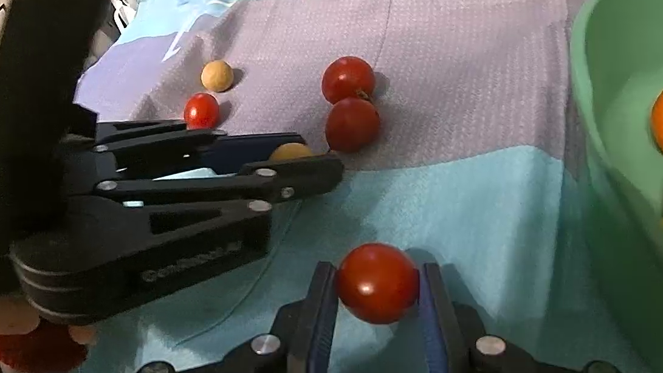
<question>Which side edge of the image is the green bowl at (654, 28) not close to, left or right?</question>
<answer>Left</answer>
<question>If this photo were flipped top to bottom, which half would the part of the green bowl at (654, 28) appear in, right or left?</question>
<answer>Right</answer>
